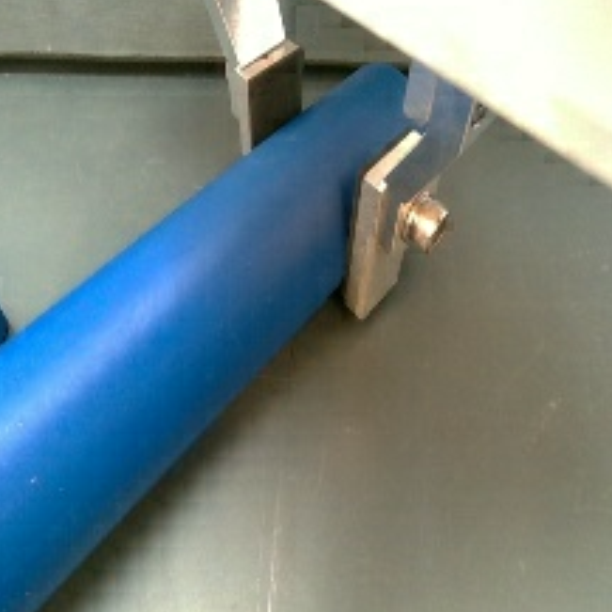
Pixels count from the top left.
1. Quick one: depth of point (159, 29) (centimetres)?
21.6 centimetres
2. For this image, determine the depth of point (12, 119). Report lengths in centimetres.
20.5 centimetres
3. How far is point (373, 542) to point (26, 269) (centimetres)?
13.7 centimetres
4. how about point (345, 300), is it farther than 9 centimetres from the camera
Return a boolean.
true
